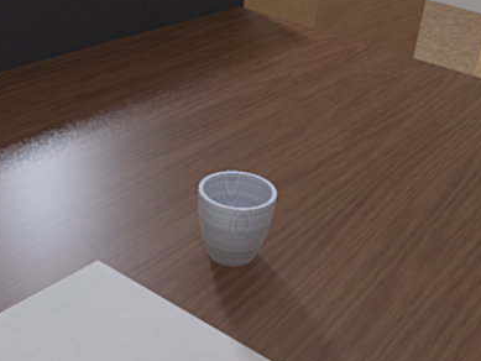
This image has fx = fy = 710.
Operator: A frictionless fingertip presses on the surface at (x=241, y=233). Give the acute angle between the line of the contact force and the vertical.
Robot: About 83 deg.
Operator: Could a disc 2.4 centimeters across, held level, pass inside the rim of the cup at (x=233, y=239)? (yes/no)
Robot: Yes.
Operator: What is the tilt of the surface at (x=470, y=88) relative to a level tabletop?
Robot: About 0 deg.
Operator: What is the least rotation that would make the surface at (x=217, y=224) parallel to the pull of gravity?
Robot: About 6 deg.
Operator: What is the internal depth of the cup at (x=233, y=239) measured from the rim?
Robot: About 5.1 centimeters.
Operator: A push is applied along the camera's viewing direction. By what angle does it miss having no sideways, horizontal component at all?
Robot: About 62 deg.
